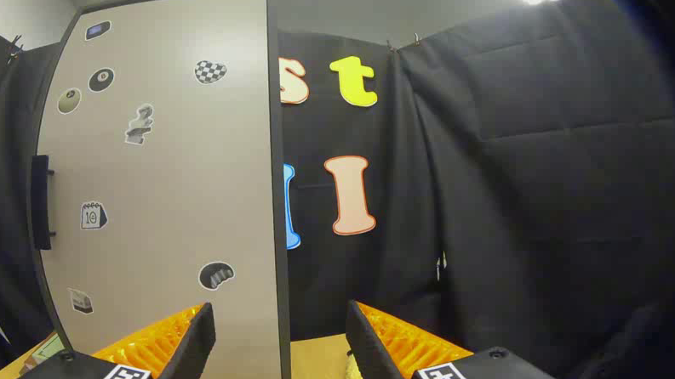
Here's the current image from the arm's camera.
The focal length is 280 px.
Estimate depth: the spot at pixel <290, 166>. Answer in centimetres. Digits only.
106.0
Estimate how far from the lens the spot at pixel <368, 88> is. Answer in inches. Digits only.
47.4
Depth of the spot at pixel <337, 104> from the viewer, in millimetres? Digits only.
1163
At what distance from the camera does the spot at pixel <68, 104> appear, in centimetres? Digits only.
22.8
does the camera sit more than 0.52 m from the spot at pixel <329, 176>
yes
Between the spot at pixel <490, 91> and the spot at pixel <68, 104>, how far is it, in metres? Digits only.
1.085
